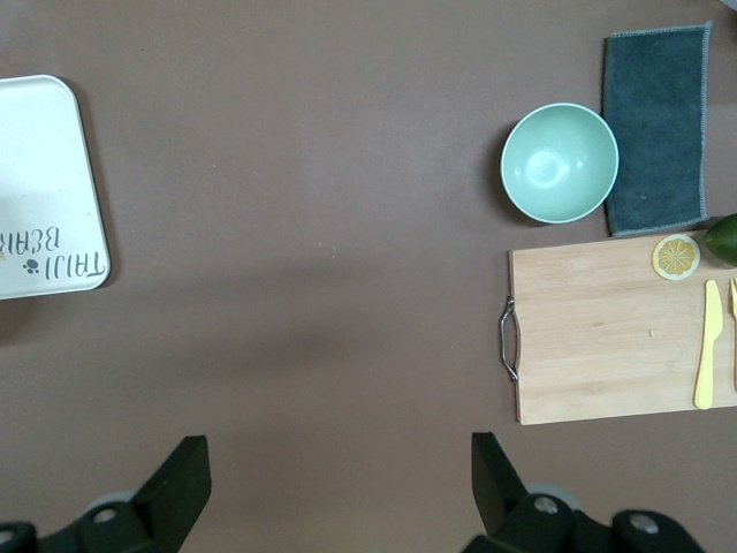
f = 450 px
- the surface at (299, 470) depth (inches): 24.4
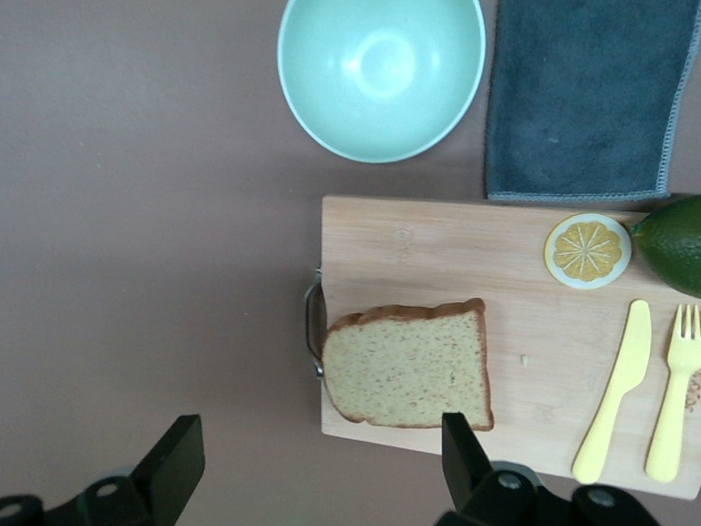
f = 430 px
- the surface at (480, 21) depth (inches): 10.0
